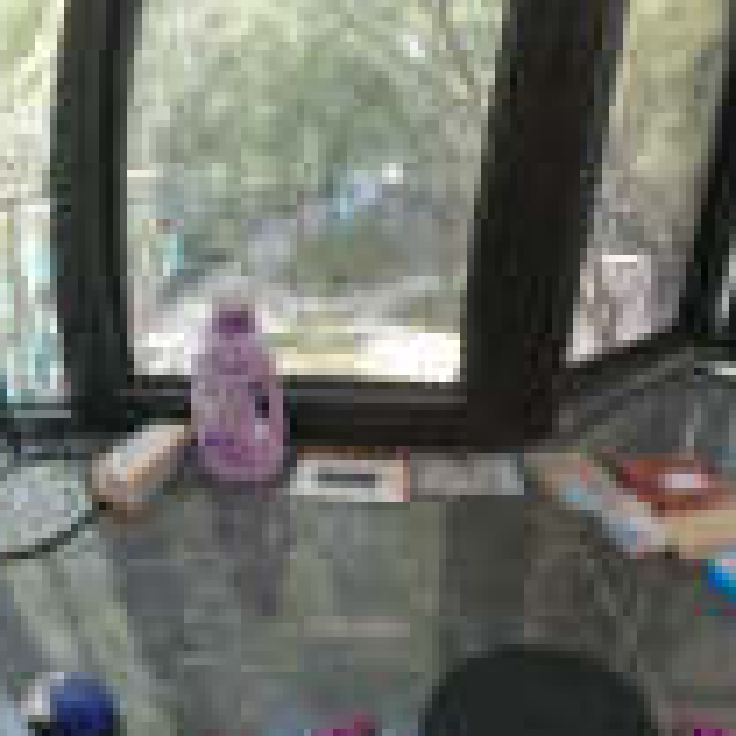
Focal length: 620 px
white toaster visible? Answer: no
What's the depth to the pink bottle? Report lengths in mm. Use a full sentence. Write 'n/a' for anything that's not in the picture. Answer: The pink bottle sits 797 mm from the camera.
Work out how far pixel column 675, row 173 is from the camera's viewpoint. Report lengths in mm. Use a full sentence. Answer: Pixel column 675, row 173 has a depth from the camera of 1089 mm.
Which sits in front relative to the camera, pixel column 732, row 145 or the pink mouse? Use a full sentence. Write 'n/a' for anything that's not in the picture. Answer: n/a
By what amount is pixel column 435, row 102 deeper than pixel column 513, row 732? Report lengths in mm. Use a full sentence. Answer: The extra depth of pixel column 435, row 102 over pixel column 513, row 732 is 342 mm.
